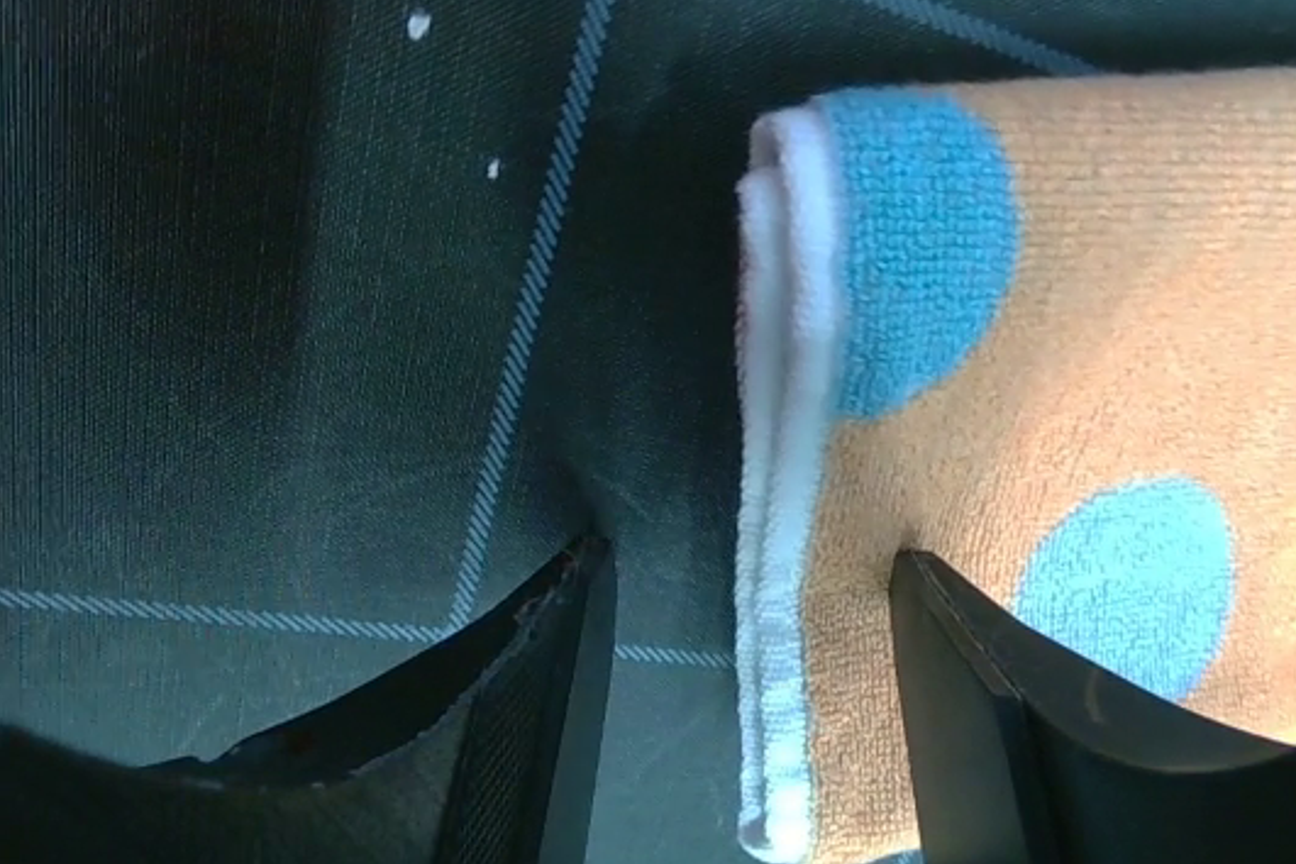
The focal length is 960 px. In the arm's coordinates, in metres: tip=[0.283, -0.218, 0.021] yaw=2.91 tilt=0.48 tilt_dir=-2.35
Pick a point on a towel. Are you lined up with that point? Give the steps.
Towel: at (1180, 355)
Where the gripper would land: (752, 576)
Offset right in the picture ≈ 0.059 m
Offset up in the picture ≈ 0.037 m
Picture right, in the arm's axes = (cos(yaw), sin(yaw)) = (cos(2.91), sin(2.91)) = (-0.973, 0.230)
Picture up, in the arm's axes = (-sin(yaw), cos(yaw)) = (-0.230, -0.973)
Move = offset right * picture right + offset up * picture up = 0.059 * (-0.973, 0.230) + 0.037 * (-0.230, -0.973) = (-0.066, -0.022) m
Goal = tip + move = (0.283, -0.218) + (-0.066, -0.022) = (0.217, -0.240) m
Distance to move = sqrt((-0.066)^2 + (-0.022)^2) = 0.070 m
Lined up (within 0.02 m)? 0.070 >= 0.02, so no
